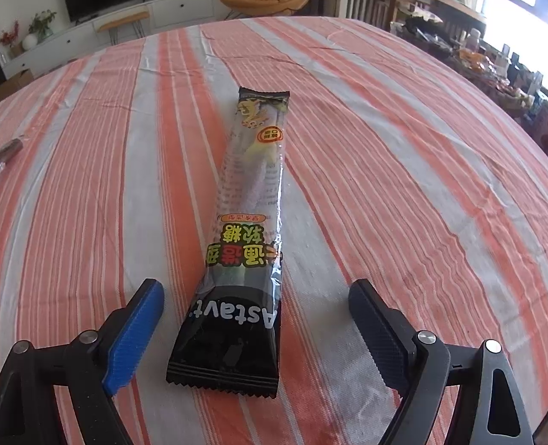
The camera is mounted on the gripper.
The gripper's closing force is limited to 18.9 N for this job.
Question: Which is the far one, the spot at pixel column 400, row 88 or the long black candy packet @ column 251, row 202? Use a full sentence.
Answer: As for the spot at pixel column 400, row 88 and the long black candy packet @ column 251, row 202, the farther away is the spot at pixel column 400, row 88.

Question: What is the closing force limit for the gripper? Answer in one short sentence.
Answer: The closing force limit is 18.9 N.

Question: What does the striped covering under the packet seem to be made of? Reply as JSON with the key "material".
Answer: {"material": "fabric"}

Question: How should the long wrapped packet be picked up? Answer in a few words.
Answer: Gently, across its narrow width

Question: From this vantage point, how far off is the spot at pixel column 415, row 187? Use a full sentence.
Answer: The spot at pixel column 415, row 187 is at a depth of 16 cm.

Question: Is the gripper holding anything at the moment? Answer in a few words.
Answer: No, nothing is held

